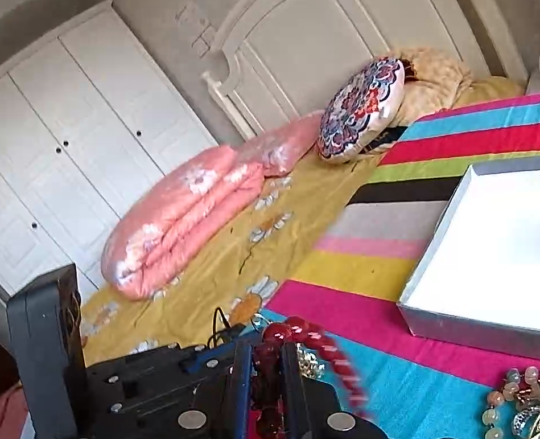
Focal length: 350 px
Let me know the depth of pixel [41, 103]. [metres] around 1.81 meters
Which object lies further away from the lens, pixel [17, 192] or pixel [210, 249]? pixel [17, 192]
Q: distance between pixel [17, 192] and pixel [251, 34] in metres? around 1.62 meters
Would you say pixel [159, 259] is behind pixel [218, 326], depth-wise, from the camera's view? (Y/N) Y
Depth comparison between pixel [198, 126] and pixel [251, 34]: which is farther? pixel [198, 126]
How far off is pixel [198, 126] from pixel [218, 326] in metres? around 1.89 meters
